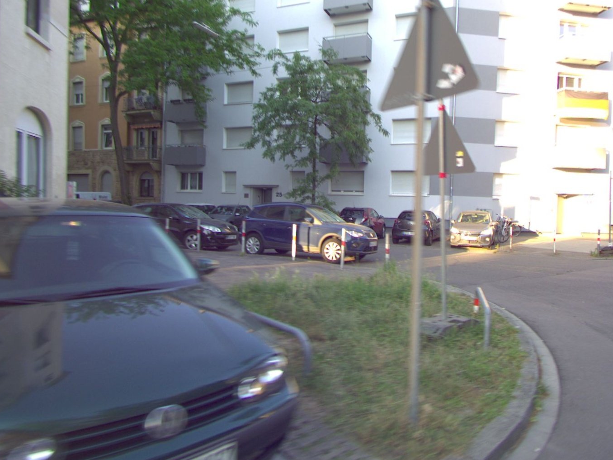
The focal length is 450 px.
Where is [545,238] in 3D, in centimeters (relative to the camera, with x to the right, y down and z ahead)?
(1182, 38, 2184)

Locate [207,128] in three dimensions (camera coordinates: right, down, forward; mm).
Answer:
(-6577, -6506, 29930)

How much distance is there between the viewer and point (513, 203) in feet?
69.9

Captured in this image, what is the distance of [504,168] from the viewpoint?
24441 mm

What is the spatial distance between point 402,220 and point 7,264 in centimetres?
1727

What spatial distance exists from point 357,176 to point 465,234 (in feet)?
31.5

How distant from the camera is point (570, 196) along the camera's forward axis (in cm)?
2563

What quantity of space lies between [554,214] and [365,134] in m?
11.8

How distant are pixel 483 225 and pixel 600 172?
12.3 meters

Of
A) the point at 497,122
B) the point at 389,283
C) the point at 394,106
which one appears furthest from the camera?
the point at 497,122

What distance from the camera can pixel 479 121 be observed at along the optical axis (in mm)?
23664

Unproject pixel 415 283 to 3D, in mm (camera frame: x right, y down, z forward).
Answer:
(1789, 838, 7286)

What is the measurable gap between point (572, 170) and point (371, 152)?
1121 cm

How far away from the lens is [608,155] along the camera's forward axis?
23.7m

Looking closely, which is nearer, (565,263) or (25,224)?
(25,224)

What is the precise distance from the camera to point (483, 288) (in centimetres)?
851

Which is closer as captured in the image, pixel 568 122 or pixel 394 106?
pixel 394 106

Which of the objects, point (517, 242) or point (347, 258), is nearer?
point (347, 258)

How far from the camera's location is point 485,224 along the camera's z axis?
17763 mm

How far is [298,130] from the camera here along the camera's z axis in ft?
63.5

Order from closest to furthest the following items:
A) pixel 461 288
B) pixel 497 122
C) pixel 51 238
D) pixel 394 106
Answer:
pixel 51 238 < pixel 394 106 < pixel 461 288 < pixel 497 122

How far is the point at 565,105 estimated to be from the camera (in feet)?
76.3

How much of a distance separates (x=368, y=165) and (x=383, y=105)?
2259 cm
